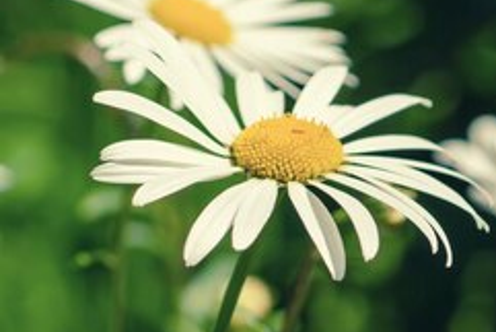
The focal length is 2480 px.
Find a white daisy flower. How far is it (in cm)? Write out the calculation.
Pixel: (274, 159)
Endpoints: (97, 102), (480, 217)
Size in the image = sqrt((480 - 97)^2 + (217 - 102)^2) = 400 px
Actual size ≈ 5.6 cm
Distance from the camera = focal length * actual size / size in the image = 2480 * 5.6 / 400 = 34.7 cm
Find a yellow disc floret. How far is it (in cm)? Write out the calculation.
Pixel: (287, 149)
Endpoints: (231, 147), (342, 151)
Size in the image = sqrt((342 - 231)^2 + (151 - 147)^2) = 111 px
Actual size ≈ 1.6 cm
Distance from the camera = focal length * actual size / size in the image = 2480 * 1.6 / 111 = 35.7 cm
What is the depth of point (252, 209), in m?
0.335
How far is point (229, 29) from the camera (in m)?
0.415
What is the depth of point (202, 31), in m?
0.408
